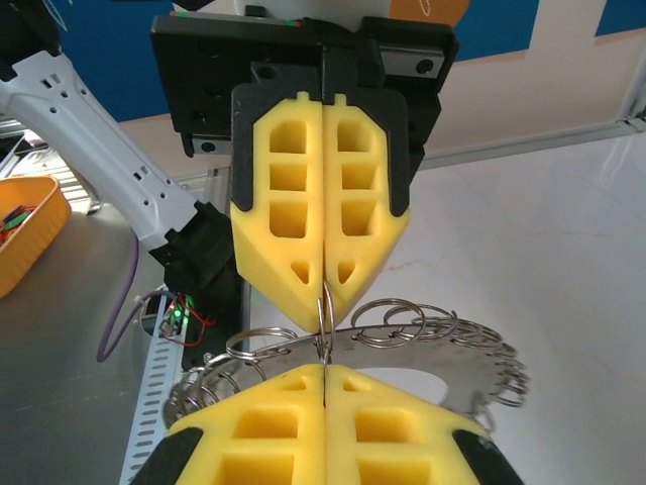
Query: The spot at (101, 400) is how far from the camera in inches? Digits only.
Result: 17.9
Query: The spot at (199, 331) is how far from the camera in inches? Digits only.
Result: 19.3
Query: The spot at (126, 99) is how far from the camera in inches? Digits only.
Result: 25.2
Query: The spot at (355, 117) is how far from the camera in inches? Digits only.
Result: 4.5
